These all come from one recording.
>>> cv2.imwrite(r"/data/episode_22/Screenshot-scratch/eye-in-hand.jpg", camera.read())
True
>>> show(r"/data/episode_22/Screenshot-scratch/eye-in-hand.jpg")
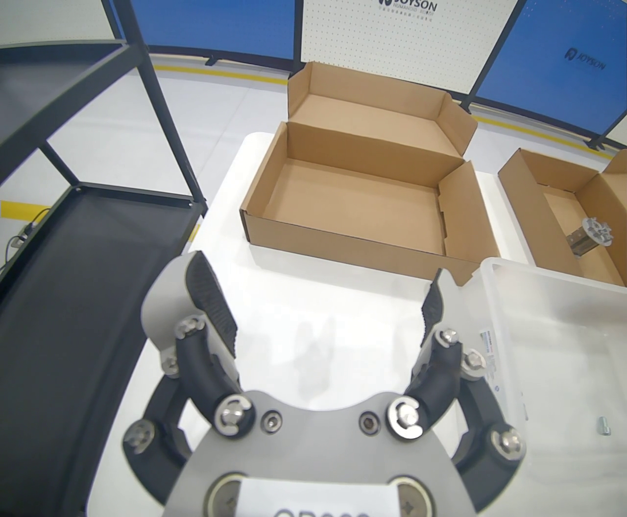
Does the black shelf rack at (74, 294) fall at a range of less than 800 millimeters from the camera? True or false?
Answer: true
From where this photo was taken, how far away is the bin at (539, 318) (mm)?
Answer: The scene depth at the bin at (539, 318) is 317 millimeters.
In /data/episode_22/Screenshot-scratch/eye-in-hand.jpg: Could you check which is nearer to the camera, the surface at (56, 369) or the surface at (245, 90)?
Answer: Checking the surface at (56, 369) against the surface at (245, 90), the one with less depth is the surface at (56, 369).
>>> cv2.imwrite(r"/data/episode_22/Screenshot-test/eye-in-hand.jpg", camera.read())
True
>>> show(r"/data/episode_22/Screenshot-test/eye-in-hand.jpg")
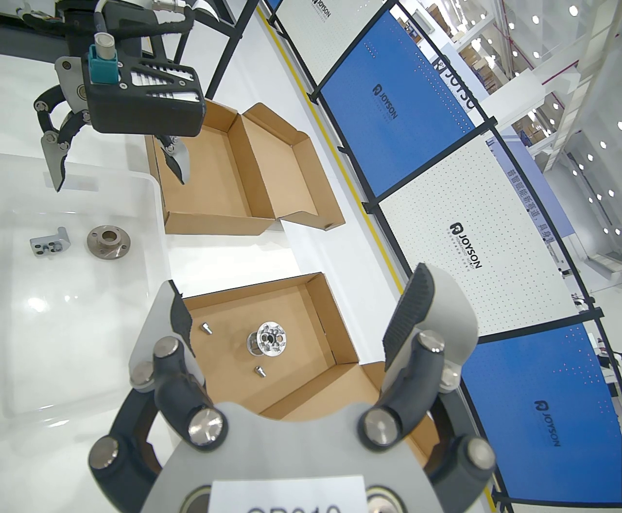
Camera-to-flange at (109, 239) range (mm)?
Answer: The flange at (109, 239) has a depth from the camera of 344 millimeters.
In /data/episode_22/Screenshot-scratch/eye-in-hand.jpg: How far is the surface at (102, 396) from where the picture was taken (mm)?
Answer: The range from the camera to the surface at (102, 396) is 291 millimeters.
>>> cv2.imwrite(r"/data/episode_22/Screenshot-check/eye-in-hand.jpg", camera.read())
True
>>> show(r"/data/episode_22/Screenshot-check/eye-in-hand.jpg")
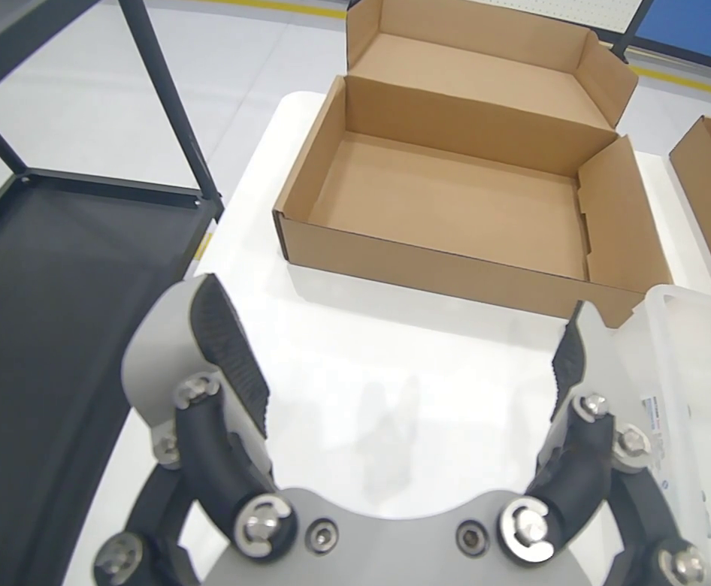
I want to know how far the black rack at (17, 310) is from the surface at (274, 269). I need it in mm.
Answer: Straight-line distance, the black rack at (17, 310) to the surface at (274, 269): 337 millimeters.
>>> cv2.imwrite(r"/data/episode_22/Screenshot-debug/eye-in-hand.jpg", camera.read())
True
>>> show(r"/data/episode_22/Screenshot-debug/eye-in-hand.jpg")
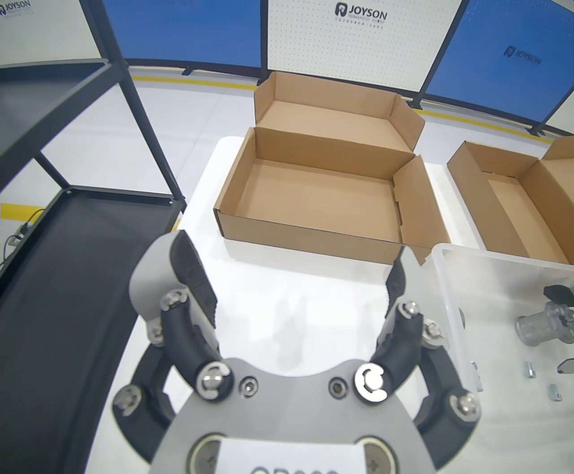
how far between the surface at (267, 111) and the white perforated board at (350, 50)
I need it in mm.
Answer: The actual distance between the surface at (267, 111) and the white perforated board at (350, 50) is close to 1683 millimeters.
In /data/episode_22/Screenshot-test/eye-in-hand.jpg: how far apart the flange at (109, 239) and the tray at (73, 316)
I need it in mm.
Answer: The real-world distance between the flange at (109, 239) and the tray at (73, 316) is approximately 119 millimeters.
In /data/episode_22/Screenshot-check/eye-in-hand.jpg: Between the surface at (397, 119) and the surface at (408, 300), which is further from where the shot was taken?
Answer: Comparing how far the surface at (408, 300) and the surface at (397, 119) are from the camera, the farther is the surface at (397, 119).
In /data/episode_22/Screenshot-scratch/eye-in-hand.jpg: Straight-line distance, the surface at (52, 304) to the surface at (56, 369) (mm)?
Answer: Measured in 3D, the distance from the surface at (52, 304) to the surface at (56, 369) is 119 millimeters.
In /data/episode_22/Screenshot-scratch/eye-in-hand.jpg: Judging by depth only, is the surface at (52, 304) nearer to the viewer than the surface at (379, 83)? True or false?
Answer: true
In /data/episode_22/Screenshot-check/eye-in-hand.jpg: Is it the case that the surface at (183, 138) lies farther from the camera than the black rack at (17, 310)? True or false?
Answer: true
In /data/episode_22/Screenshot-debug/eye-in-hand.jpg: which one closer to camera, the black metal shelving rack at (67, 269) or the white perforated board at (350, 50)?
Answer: The black metal shelving rack at (67, 269) and the white perforated board at (350, 50) differ in depth, and the closer of them is the black metal shelving rack.
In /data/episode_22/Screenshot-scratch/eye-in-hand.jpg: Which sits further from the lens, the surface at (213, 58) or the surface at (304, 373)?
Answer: Between the surface at (304, 373) and the surface at (213, 58), the more distant from the lens is the surface at (213, 58).
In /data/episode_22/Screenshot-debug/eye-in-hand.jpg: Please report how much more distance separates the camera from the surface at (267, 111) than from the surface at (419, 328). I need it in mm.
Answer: Along the optical axis, the surface at (267, 111) is offset behind the surface at (419, 328) by 382 millimeters.
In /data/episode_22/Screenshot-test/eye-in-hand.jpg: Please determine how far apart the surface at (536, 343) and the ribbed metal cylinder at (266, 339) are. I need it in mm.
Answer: Measured point to point, the surface at (536, 343) and the ribbed metal cylinder at (266, 339) are 2089 millimeters apart.
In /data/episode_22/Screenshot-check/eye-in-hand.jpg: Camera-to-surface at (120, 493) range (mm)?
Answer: The camera is separated from the surface at (120, 493) by 242 millimeters.
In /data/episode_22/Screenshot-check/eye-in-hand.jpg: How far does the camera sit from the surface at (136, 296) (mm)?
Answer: By my estimate, the surface at (136, 296) is 439 millimeters from the camera.
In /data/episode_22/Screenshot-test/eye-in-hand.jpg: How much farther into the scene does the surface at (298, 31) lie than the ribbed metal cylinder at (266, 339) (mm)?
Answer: How much farther the surface at (298, 31) is than the ribbed metal cylinder at (266, 339) from the camera: 2061 millimeters.
